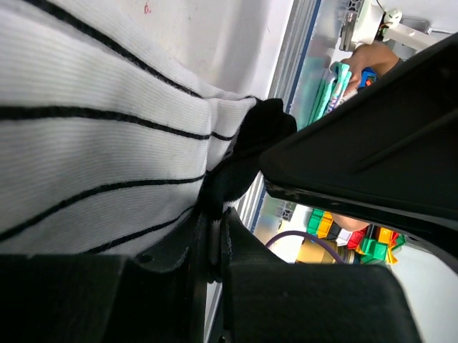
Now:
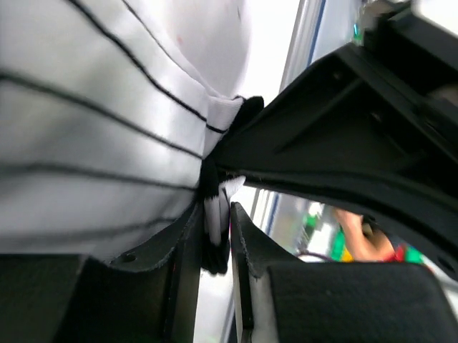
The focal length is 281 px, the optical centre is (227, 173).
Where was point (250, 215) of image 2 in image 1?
[239, 205]
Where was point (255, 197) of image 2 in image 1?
hidden
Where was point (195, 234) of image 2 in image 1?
on the gripper
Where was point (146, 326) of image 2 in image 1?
on the gripper
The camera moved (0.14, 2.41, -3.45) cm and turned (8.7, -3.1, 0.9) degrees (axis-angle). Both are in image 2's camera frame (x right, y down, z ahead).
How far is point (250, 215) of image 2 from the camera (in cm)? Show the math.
Match in image 1: (239, 205)
Lens distortion: small
Corrected for the turn = (239, 205) rotated by (-8.7, 3.1, -0.9) degrees = (256, 249)
Parallax in y = 249 - 215 = 34 px
Pixels from centre = 249 - 173 = 76 px
Depth = (focal length * move down - pixels from centre * move ahead) / parallax = (281 * 2.41 - 76 * (-3.45)) / 34 = (677.21 - (-262.2)) / 34 = 939.41 / 34 = 27.6 cm
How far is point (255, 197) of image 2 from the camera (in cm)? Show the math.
Match in image 1: hidden, so can't triangulate
Depth ≈ 27.2 cm
